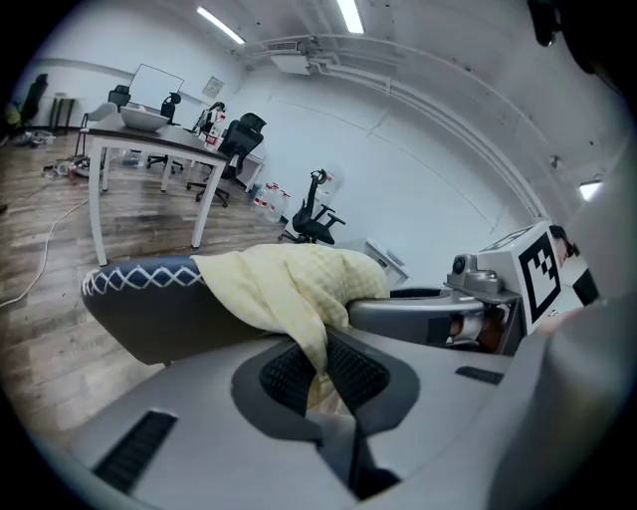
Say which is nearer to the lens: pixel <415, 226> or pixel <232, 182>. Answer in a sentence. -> Of pixel <415, 226> and pixel <232, 182>, nearest the camera position is pixel <415, 226>.
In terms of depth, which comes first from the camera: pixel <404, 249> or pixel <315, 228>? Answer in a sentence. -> Comparing how far pixel <404, 249> and pixel <315, 228> are from the camera, the nearer is pixel <315, 228>.
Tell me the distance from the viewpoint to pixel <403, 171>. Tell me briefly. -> The depth at pixel <403, 171> is 1.90 meters.
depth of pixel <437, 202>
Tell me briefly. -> The camera is separated from pixel <437, 202> by 1.79 meters.
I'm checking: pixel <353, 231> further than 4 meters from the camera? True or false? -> False.
